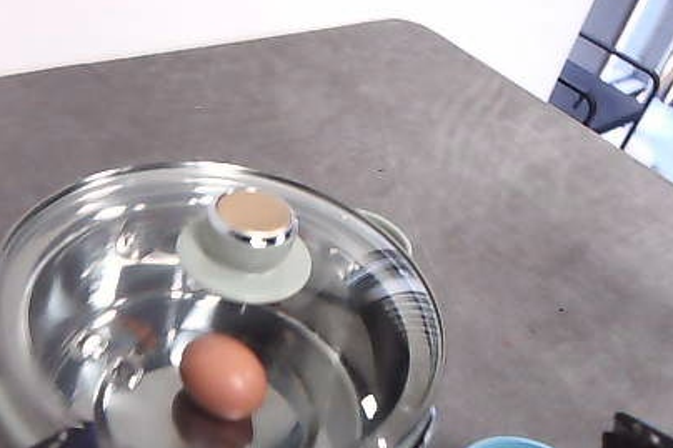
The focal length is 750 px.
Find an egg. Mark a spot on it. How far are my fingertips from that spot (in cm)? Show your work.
Where the fingertips would meet: pixel (353, 441), depth ~ 13.3 cm
Egg: pixel (225, 378), depth ~ 47.0 cm
Ahead = object depth - fingertip depth = 47.0 - 13.3 = 33.7 cm
Right of the fingertips ~ -8.0 cm
Down from the fingertips ~ 2.9 cm
Total distance = sqrt(ahead**2 + right**2 + down**2) = sqrt(33.7**2 + (-8.0)**2 + 2.9**2) = 34.8 cm
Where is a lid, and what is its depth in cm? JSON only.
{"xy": [147, 258], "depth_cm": 44.6}
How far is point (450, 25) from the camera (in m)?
1.275
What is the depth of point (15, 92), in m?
0.747
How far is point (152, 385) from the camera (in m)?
0.485
